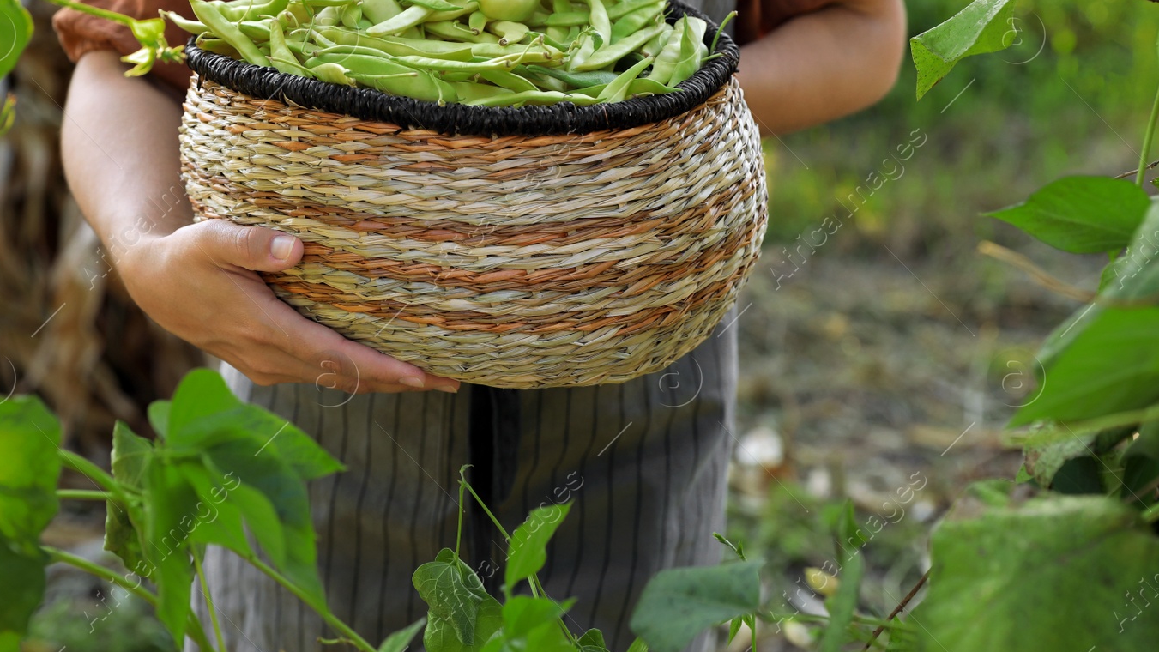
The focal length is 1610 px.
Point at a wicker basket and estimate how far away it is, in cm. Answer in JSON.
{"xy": [491, 215], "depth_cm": 81.8}
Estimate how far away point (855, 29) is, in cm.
123.0
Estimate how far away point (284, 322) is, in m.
0.88
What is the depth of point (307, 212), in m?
0.85
